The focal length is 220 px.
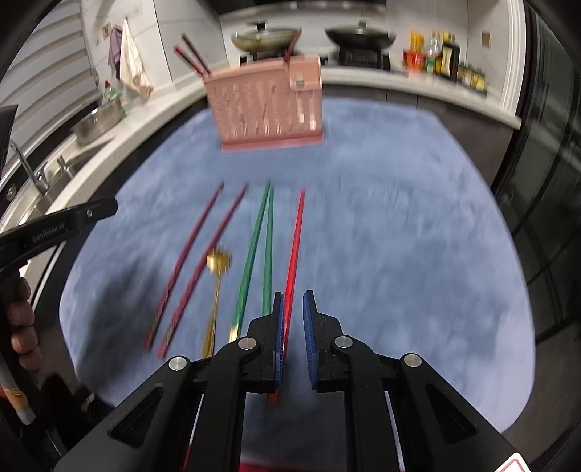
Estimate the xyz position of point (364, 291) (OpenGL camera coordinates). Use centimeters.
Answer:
(6.7, -4.4, -19.8)

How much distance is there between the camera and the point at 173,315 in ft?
0.66

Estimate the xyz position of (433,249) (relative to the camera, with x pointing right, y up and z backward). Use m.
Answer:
(0.155, -0.006, -0.213)

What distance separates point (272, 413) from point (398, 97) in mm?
899

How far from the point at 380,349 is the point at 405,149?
334 millimetres

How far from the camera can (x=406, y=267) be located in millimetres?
206

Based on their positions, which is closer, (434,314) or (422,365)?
(422,365)

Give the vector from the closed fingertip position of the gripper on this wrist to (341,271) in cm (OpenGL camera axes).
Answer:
(4.7, 1.1, -8.4)

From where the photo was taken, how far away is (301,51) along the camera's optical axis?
915 mm

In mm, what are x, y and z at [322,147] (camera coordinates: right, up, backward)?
(51, 162, -351)

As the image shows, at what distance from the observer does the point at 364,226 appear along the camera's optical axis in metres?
0.24

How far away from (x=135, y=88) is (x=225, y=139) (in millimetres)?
759

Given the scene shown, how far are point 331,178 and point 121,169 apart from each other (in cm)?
51.0

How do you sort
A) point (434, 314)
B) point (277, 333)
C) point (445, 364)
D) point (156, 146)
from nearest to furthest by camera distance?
1. point (277, 333)
2. point (445, 364)
3. point (434, 314)
4. point (156, 146)

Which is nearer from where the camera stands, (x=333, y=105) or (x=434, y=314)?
(x=434, y=314)

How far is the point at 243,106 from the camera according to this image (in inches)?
12.02

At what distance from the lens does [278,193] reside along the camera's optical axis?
28.9cm

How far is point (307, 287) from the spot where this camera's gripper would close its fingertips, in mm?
79

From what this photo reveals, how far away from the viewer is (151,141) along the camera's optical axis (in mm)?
501

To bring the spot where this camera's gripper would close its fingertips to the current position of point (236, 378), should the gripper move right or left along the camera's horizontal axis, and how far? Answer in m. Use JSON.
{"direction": "left", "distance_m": 0.019}

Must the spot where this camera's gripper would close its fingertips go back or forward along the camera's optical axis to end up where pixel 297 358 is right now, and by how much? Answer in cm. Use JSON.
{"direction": "forward", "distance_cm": 3.9}

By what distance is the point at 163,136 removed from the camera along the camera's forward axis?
0.55m

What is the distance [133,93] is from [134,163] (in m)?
0.60

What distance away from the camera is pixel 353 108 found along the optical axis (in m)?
0.46

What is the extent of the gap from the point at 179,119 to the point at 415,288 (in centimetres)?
78.8

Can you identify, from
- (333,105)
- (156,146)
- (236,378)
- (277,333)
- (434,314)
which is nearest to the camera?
(236,378)

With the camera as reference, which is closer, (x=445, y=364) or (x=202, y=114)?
(x=445, y=364)
